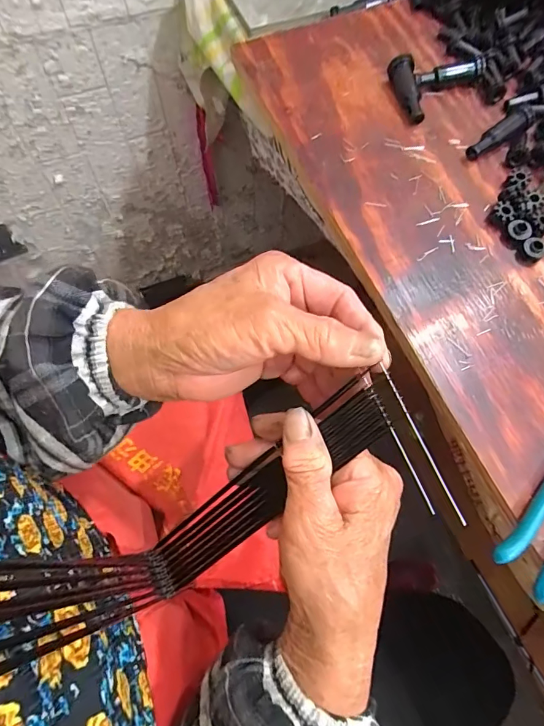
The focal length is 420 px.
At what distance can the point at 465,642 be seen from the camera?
470mm

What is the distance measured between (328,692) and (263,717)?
1.32 inches

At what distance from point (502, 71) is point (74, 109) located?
0.598 metres

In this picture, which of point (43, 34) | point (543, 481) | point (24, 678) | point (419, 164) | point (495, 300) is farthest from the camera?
point (43, 34)

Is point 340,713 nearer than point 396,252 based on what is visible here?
Yes

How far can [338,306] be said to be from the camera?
0.726ft

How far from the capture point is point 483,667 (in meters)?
0.456

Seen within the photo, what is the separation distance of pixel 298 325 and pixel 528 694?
1.109 m

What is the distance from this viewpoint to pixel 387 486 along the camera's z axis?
0.211 m

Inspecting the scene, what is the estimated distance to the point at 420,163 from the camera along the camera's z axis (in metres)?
0.380

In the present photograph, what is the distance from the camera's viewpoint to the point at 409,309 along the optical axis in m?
0.329

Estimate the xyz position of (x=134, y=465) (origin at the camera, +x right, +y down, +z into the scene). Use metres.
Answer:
(-0.132, 0.098, 0.405)

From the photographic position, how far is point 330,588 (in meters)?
0.196

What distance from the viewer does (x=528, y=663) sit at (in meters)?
0.894

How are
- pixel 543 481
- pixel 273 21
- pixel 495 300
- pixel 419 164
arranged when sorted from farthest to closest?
pixel 273 21 → pixel 419 164 → pixel 495 300 → pixel 543 481

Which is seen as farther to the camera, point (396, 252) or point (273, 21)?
point (273, 21)

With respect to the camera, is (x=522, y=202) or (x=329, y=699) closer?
(x=329, y=699)

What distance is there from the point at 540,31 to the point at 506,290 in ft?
1.027

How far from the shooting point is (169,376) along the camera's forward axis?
8.50 inches

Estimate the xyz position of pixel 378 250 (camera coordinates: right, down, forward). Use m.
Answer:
(0.087, -0.092, 0.345)

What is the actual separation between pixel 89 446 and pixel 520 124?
0.443 m

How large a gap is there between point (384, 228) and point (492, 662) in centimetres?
47.1

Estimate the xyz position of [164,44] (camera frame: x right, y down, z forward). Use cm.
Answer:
(-16.0, -47.2, 62.5)
